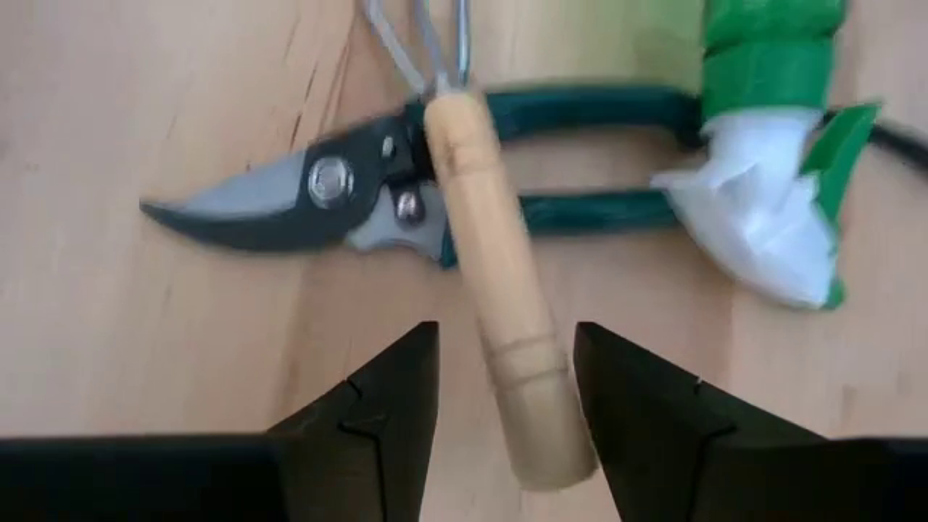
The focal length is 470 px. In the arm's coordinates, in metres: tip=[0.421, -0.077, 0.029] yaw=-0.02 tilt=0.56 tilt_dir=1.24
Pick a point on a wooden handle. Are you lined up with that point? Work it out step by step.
Wooden handle: at (499, 326)
Where the gripper would land: (511, 347)
Gap right in the image: about -0.006 m
Gap up in the image: about 0.004 m
Image right, in the arm's axes = (cos(yaw), sin(yaw)) = (cos(-0.02), sin(-0.02)) = (1.000, -0.020)
Image up, in the arm's axes = (-sin(yaw), cos(yaw)) = (0.020, 1.000)
Move = gap right * image right + gap up * image up = -0.006 * (1.000, -0.020) + 0.004 * (0.020, 1.000) = (-0.006, 0.004) m
Target = tip + move = (0.421, -0.077) + (-0.006, 0.004) = (0.415, -0.073) m
Length of the move = sqrt((-0.006)^2 + 0.004^2) = 0.007 m
Lined up (within 0.02 m)? 0.007 < 0.02, so yes
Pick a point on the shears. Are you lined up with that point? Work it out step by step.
Shears: at (348, 196)
Where the gripper would land: (511, 347)
Gap right in the image: about -0.040 m
Gap up in the image: about 0.040 m
Image right, in the arm's axes = (cos(yaw), sin(yaw)) = (cos(-0.02), sin(-0.02)) = (1.000, -0.020)
Image up, in the arm's axes = (-sin(yaw), cos(yaw)) = (0.020, 1.000)
Move = gap right * image right + gap up * image up = -0.040 * (1.000, -0.020) + 0.040 * (0.020, 1.000) = (-0.039, 0.041) m
Target = tip + move = (0.421, -0.077) + (-0.039, 0.041) = (0.382, -0.036) m
Length of the move = sqrt((-0.039)^2 + 0.041^2) = 0.057 m
Lined up (within 0.02 m)? 0.057 >= 0.02, so no
